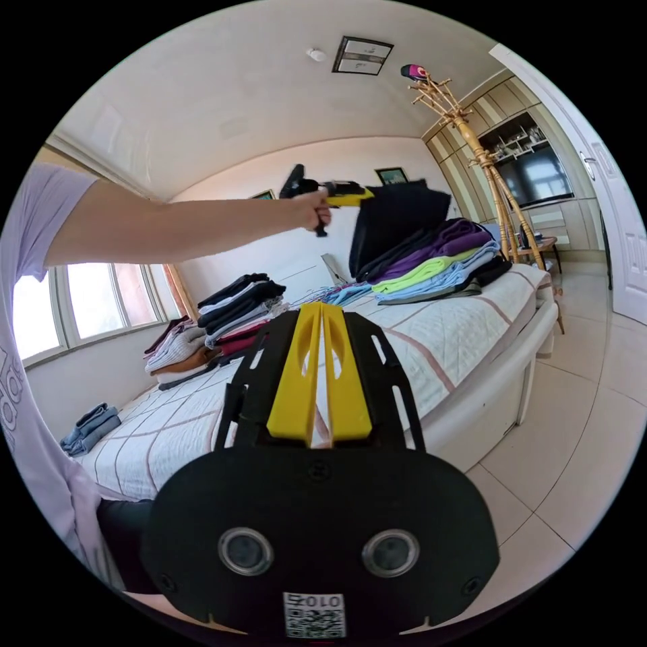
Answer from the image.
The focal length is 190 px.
Prompt: point (399, 294) further from lens than point (493, 320)
Response: Yes.

Prompt: What's the range from the camera to point (464, 267)?
Response: It's 12.9 in away.

Prompt: Camera distance of point (302, 244)?
Response: It's roughly 92.5 in from the lens.

Prompt: Point (368, 177) closer than point (373, 418)?
Response: No.

